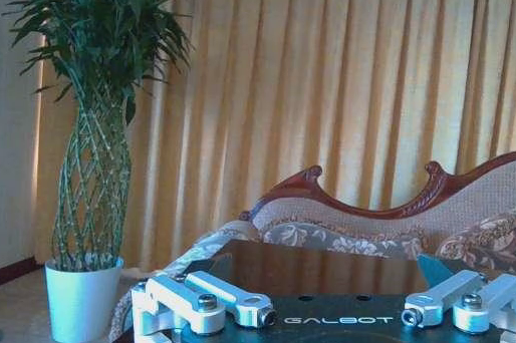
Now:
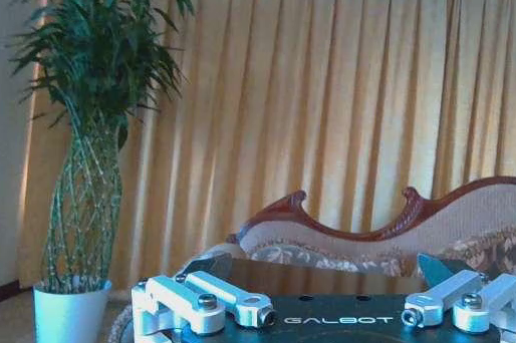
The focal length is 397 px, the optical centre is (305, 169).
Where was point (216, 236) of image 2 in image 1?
[229, 213]
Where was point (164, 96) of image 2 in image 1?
[172, 67]
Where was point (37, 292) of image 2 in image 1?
[49, 270]
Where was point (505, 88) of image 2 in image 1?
out of view
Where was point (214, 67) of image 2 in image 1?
[225, 36]
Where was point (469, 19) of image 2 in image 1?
out of view
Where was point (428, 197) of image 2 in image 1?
[452, 171]
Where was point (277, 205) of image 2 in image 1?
[292, 181]
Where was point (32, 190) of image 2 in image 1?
[44, 166]
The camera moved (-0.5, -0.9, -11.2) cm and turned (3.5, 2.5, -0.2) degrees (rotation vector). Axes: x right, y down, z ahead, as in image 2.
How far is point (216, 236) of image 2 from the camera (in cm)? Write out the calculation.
In image 1: (229, 213)
Lens distortion: small
With the camera's turn undone = (229, 213) rotated by (-3.5, -2.5, 0.2) degrees = (210, 238)
Parallax in x = 210 - 216 = -6 px, too small to triangulate
Estimated depth ≈ 256.5 cm
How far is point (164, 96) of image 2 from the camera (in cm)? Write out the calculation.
In image 1: (172, 67)
Lens distortion: small
With the camera's turn undone = (172, 67) rotated by (-3.5, -2.5, 0.2) degrees = (155, 91)
Parallax in x = 155 - 164 = -9 px, too small to triangulate
Estimated depth ≈ 256.4 cm
